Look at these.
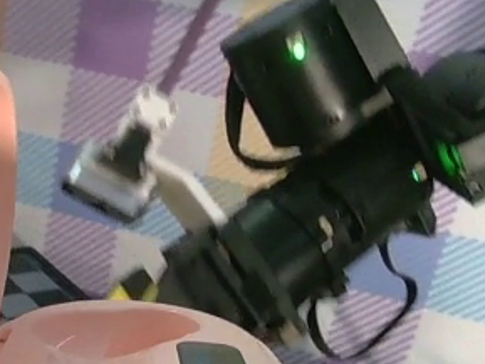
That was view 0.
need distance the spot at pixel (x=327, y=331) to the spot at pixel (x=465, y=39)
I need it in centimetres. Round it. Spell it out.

thirty-four centimetres

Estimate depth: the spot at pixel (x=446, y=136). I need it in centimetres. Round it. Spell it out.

thirty-one centimetres

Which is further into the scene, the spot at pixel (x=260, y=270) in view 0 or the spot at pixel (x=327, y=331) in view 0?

the spot at pixel (x=327, y=331) in view 0

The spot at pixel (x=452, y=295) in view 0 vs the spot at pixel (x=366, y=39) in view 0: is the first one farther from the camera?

yes

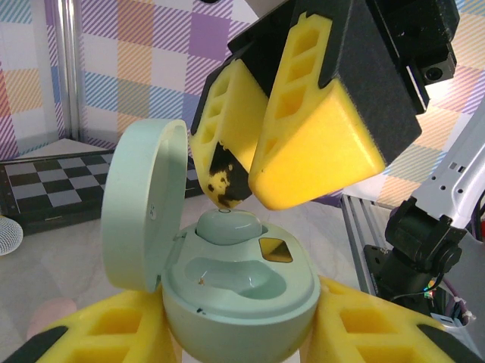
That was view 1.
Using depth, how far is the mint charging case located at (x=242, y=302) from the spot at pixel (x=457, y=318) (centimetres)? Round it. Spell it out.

fifty-three centimetres

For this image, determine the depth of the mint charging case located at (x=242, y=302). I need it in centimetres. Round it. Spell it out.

six centimetres

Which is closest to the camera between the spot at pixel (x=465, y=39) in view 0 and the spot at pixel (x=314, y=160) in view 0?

the spot at pixel (x=314, y=160) in view 0

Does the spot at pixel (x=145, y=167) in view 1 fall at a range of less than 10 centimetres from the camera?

yes

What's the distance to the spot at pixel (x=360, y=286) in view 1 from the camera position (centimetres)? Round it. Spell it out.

forty-seven centimetres

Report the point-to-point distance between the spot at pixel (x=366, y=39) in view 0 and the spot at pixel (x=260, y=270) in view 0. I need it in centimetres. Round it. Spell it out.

twelve centimetres

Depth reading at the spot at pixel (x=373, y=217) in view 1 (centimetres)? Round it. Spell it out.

sixty-seven centimetres

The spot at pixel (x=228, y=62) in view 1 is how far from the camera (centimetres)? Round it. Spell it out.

fourteen centimetres

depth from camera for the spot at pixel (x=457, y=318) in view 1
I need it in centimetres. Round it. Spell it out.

forty-four centimetres

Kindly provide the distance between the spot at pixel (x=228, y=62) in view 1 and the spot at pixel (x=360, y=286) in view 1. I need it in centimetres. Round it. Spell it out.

forty-five centimetres

